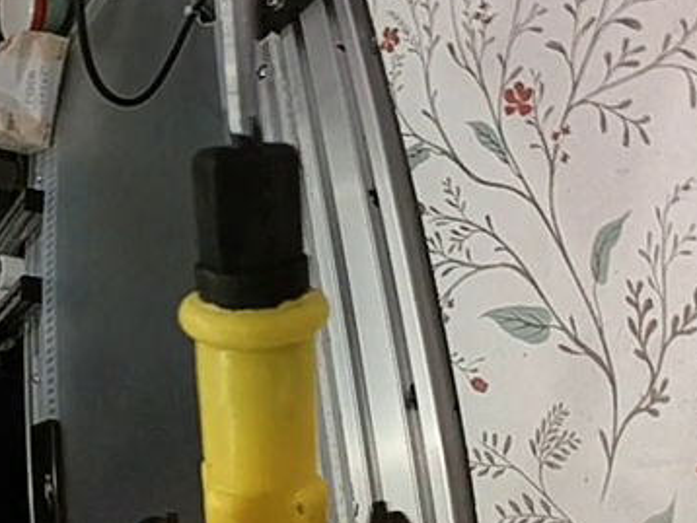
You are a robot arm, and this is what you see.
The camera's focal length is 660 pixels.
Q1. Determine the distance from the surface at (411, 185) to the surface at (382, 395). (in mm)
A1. 100

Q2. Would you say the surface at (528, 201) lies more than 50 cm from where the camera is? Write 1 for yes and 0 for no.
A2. 0

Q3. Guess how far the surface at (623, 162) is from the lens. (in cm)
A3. 23.5

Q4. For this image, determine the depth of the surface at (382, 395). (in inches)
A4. 12.1

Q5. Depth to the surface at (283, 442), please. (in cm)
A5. 8.1

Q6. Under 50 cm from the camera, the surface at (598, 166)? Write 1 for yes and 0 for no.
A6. 1

